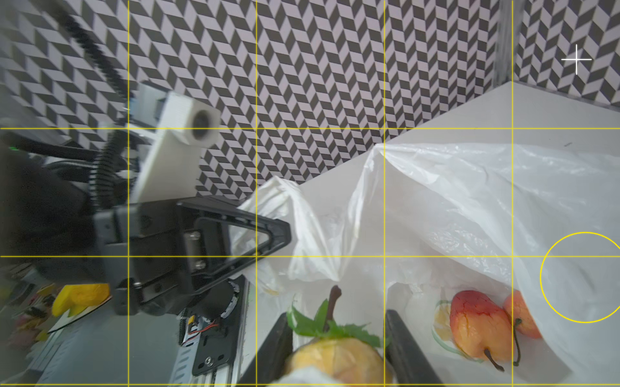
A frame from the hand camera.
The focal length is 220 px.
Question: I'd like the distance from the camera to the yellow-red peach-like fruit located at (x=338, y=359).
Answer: About 2.6 inches

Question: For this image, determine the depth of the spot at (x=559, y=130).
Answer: About 14.8 inches

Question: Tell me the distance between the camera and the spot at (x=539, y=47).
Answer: About 17.4 inches

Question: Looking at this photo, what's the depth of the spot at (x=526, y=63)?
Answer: About 18.7 inches

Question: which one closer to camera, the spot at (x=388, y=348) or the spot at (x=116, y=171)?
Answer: The spot at (x=388, y=348)

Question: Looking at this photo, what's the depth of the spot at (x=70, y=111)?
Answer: About 17.9 inches

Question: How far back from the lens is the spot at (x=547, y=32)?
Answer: About 16.5 inches

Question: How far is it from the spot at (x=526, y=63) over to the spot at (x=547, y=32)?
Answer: About 2.4 inches

